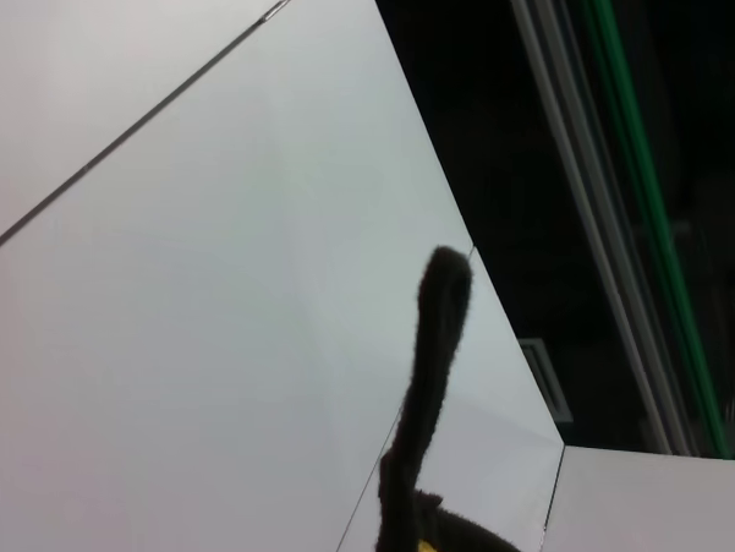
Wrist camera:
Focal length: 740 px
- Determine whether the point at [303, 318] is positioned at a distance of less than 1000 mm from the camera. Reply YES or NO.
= YES
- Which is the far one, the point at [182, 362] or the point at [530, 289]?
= point at [530, 289]
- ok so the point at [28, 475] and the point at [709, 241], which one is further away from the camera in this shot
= point at [709, 241]
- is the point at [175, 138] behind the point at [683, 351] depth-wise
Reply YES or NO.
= NO
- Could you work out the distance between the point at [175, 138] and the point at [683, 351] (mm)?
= 3372
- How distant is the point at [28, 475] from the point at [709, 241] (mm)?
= 3108
